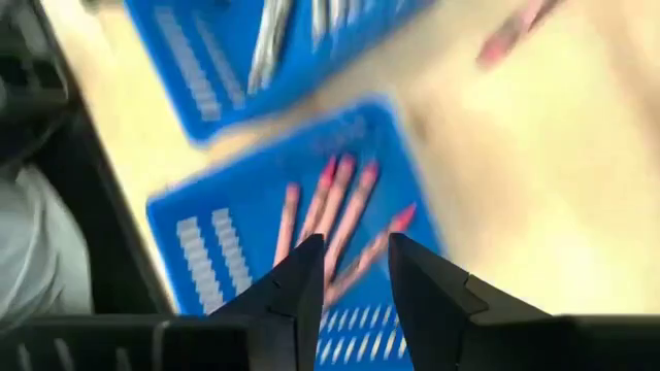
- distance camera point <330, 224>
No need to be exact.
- I'd say 19 cm.
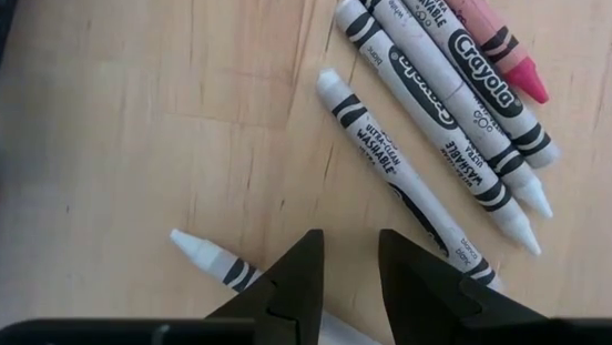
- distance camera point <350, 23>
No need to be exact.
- I'd say 10 cm.
